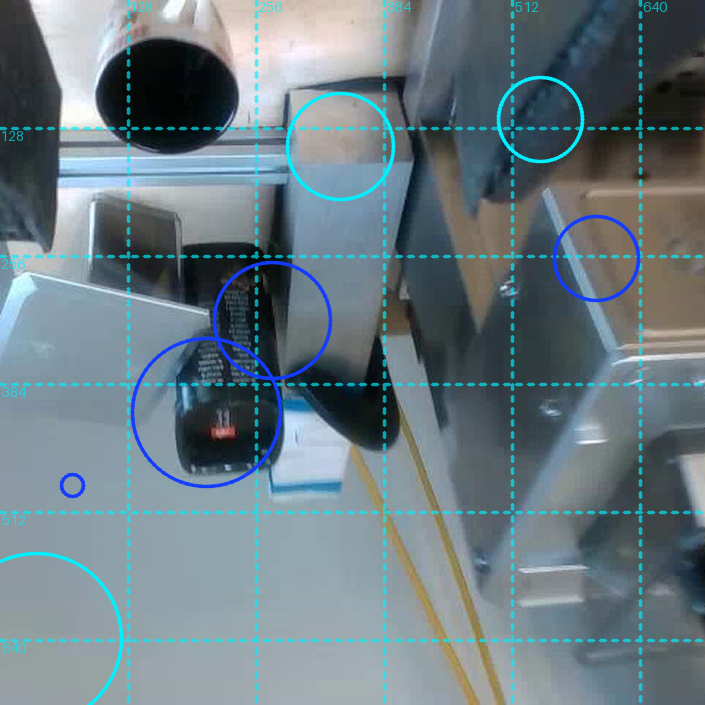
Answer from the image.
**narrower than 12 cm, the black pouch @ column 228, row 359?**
Yes

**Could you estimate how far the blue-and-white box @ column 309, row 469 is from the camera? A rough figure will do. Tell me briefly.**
Approximately 92 cm.

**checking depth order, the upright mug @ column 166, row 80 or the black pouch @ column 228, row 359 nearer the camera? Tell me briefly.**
the upright mug

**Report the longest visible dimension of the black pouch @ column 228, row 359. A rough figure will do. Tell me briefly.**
close to 19 cm

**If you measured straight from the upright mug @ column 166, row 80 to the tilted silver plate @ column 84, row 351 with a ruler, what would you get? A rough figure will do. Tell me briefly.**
It's about 20 cm.

